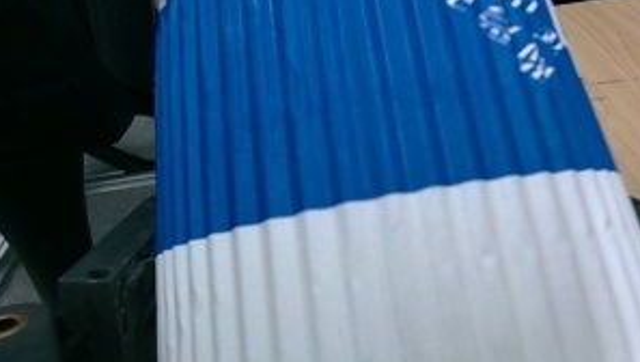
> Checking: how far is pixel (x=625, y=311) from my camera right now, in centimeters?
5.1 centimeters
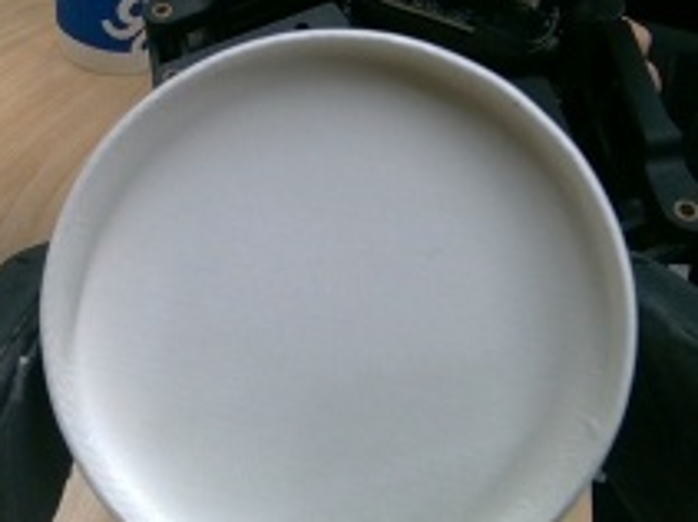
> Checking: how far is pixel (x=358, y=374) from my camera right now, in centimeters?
7.7 centimeters
